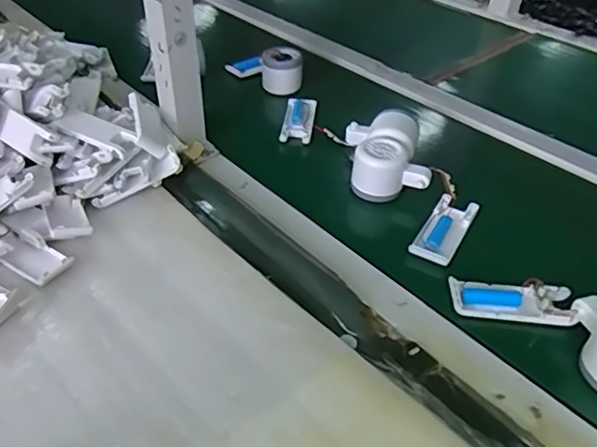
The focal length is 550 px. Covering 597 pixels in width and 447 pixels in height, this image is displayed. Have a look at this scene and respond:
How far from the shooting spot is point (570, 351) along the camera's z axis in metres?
0.488

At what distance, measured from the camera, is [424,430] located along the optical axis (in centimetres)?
41.8

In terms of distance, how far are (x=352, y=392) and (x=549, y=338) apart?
0.185m

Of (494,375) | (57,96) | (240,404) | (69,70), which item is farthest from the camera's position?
(69,70)

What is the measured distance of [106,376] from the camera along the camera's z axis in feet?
1.396

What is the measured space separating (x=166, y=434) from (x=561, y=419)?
291mm

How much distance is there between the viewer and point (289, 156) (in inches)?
27.73

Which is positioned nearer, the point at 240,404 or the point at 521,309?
the point at 240,404

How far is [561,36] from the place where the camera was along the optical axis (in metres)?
0.967

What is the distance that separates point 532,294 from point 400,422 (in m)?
0.180

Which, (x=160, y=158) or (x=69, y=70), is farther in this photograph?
(x=69, y=70)

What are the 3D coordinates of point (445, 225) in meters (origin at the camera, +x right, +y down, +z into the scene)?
(0.151, 0.002, 0.588)

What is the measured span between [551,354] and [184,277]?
32.6 cm

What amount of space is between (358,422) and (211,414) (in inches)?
4.28

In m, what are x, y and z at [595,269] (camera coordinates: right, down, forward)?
(0.288, 0.044, 0.568)

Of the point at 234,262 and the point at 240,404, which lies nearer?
the point at 240,404

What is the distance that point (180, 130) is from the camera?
25.68 inches

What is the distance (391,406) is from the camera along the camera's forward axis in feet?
1.406

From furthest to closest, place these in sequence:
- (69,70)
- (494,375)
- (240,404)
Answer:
(69,70), (494,375), (240,404)

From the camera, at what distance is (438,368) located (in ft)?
1.511

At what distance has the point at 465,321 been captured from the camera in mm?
505

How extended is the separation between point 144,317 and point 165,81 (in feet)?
0.941

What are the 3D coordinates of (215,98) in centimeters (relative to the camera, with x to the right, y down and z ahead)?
(-12.0, -18.1, 78.0)
